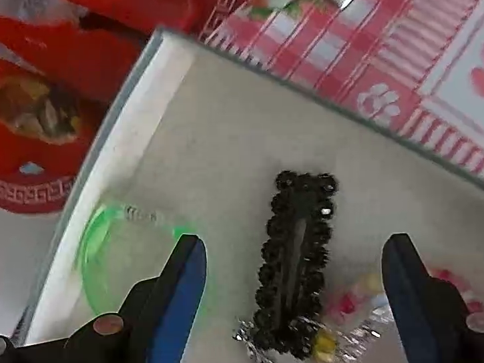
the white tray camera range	19.9 centimeters
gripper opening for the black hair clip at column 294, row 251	2.7 centimeters
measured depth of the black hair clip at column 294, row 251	16.8 centimeters
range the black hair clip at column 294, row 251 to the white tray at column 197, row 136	7.5 centimeters
